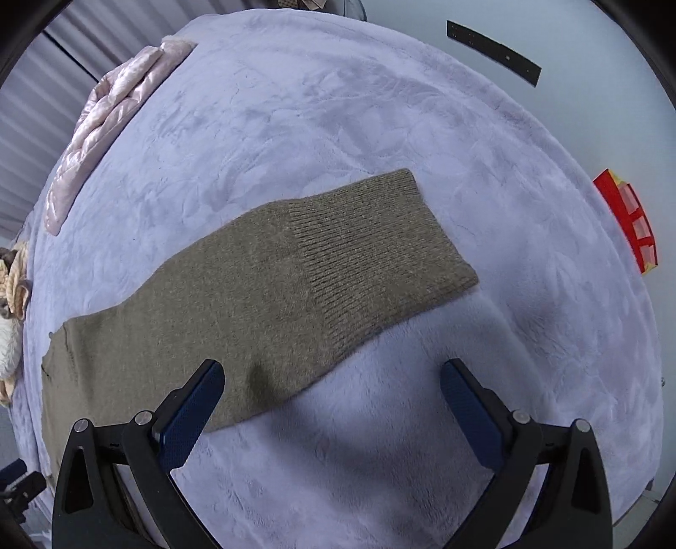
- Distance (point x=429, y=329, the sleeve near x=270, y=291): 2.9 in
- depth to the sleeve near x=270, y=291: 4.8 in
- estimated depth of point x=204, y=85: 8.0 in
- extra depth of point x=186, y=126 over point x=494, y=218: 3.4 in
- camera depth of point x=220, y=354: 4.9 in
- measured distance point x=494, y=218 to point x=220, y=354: 6.0 in
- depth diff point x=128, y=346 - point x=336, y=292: 1.6 in
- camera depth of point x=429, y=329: 4.1 in
